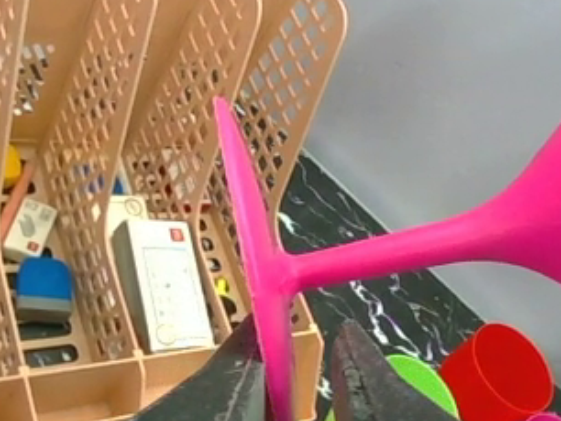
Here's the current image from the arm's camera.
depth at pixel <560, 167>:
5.7 in.
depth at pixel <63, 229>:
24.7 in.
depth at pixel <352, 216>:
33.8 in.
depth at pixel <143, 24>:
19.4 in.
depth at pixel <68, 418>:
21.3 in.
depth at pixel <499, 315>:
35.3 in.
